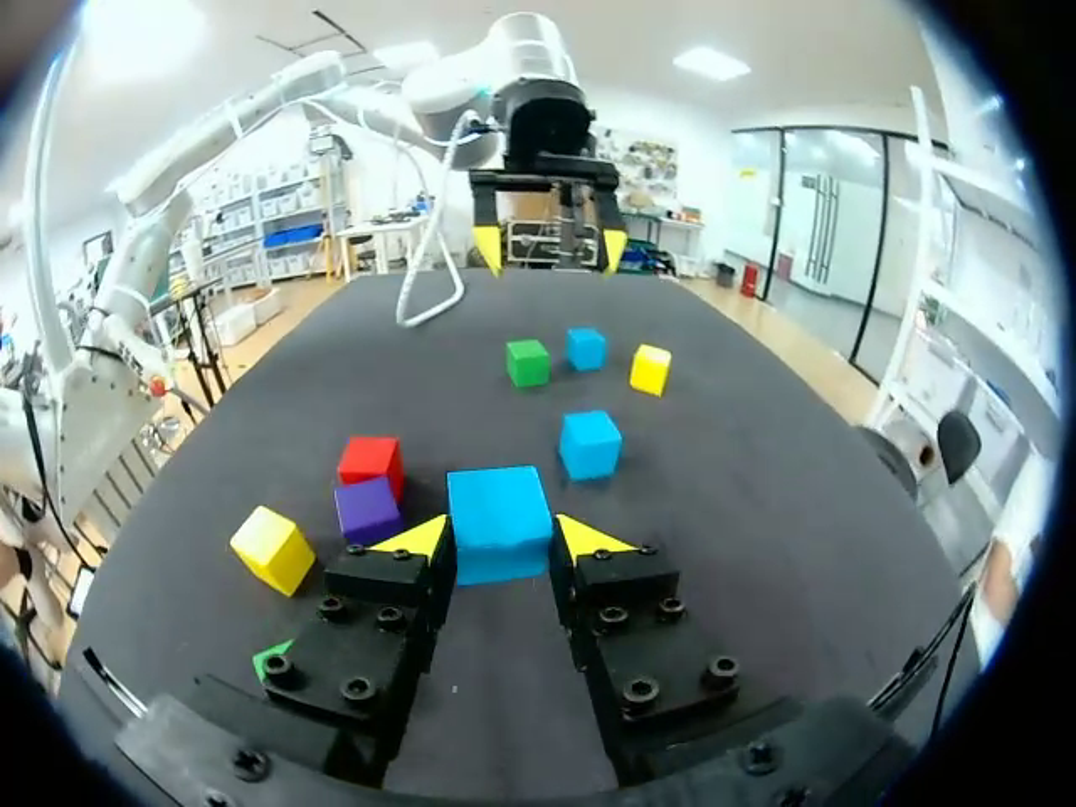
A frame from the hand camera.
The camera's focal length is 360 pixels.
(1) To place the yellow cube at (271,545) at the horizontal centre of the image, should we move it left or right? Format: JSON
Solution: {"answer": "right"}
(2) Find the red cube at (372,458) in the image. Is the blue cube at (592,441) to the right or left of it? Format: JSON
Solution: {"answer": "right"}
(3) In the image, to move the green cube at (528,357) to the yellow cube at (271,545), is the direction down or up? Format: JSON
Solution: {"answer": "down"}
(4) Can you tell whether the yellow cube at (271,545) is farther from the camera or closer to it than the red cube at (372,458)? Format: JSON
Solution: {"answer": "closer"}
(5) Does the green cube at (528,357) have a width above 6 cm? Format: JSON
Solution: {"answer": false}
